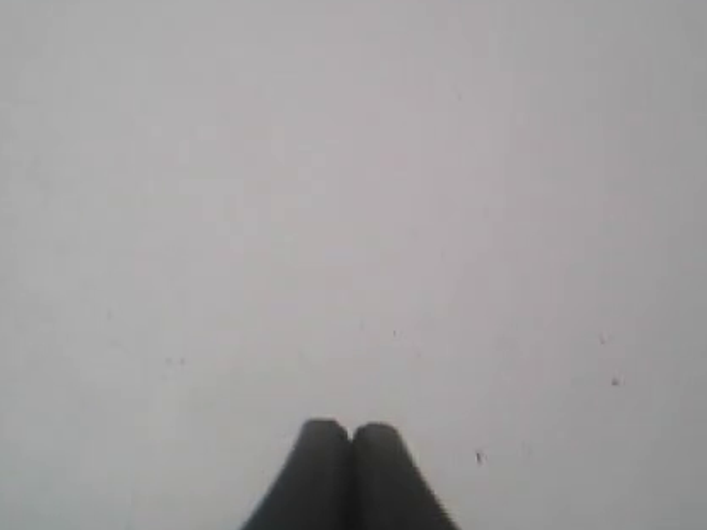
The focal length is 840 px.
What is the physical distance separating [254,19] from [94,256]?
6.07 inches

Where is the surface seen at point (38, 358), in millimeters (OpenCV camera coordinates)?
(-134, 40, 358)

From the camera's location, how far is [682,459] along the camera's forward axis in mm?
403

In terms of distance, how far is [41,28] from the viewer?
1.359 ft

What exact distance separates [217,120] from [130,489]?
18.0cm

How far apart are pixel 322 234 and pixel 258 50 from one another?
106 millimetres

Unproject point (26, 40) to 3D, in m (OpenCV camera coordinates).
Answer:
(-0.159, -0.109, 0.410)

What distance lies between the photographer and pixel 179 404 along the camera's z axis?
36.4 centimetres

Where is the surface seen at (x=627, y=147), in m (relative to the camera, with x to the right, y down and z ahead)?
(0.150, -0.064, 0.463)

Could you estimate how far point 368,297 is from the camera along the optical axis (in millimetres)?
400

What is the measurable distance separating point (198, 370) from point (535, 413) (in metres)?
0.158

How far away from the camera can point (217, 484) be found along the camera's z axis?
1.164 ft

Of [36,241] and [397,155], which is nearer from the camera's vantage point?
[36,241]

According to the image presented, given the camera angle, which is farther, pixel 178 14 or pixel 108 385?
pixel 178 14

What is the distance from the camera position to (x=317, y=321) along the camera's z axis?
0.390 metres

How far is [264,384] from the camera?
1.228ft

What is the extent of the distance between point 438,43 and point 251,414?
22.8 cm

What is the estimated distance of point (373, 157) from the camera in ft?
1.403

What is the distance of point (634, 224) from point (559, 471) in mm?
141

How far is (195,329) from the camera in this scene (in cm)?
37.7
